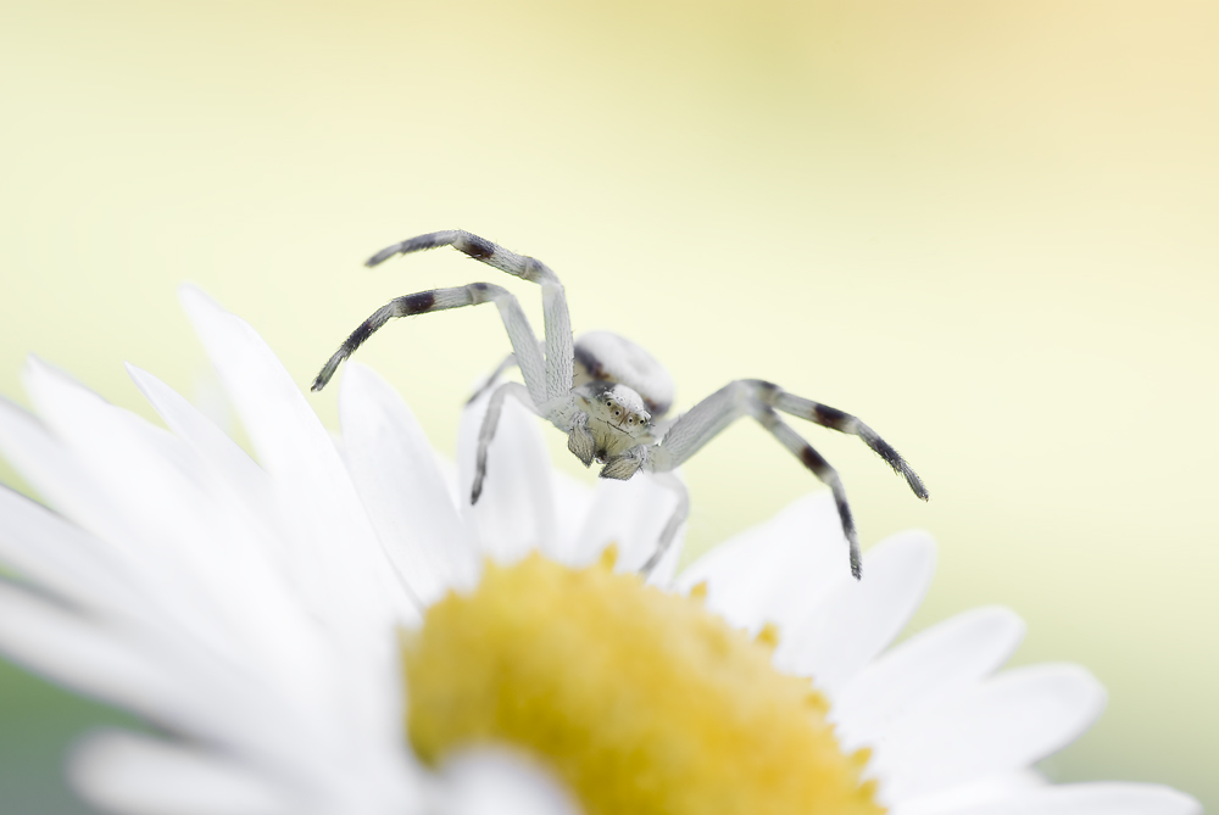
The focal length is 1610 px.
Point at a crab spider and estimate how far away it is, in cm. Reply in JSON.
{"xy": [610, 390], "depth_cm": 4.4}
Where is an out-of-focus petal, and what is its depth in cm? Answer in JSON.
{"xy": [986, 731], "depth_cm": 3.8}
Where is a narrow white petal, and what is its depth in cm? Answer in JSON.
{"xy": [315, 513], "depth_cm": 3.3}
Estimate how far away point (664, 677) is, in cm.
3.1
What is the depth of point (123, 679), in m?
0.02
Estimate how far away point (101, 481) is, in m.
0.03
